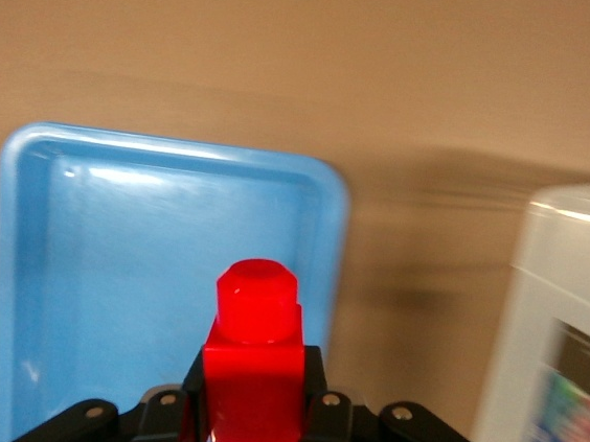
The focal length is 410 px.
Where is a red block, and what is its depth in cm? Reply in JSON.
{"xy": [254, 374], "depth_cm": 12.0}
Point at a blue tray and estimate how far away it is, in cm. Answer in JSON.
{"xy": [103, 289], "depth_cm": 34.2}
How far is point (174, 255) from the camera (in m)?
0.340
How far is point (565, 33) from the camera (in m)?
0.319
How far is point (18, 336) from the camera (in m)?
0.332
